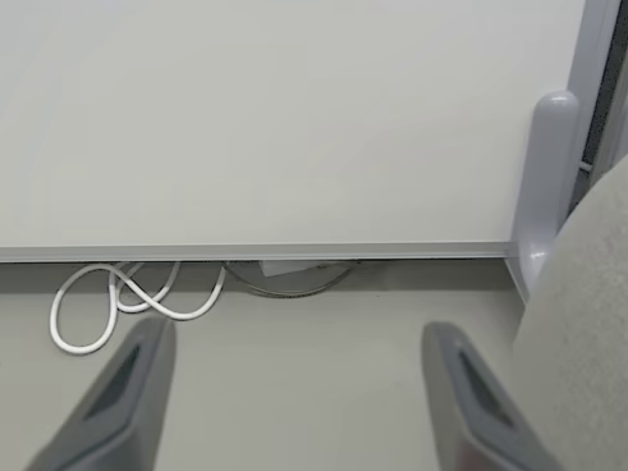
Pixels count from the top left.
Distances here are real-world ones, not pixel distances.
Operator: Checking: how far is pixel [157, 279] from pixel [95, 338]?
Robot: 11.3 cm
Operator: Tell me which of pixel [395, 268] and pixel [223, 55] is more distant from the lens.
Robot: Pixel [395, 268]
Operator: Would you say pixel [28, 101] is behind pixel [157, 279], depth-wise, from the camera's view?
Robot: No
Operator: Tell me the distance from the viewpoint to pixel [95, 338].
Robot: 69.1 cm
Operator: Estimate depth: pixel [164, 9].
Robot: 56.2 cm
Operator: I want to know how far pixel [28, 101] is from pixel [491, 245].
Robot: 49.2 cm
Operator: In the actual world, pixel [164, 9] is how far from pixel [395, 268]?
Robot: 39.8 cm
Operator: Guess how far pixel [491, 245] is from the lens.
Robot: 68.7 cm
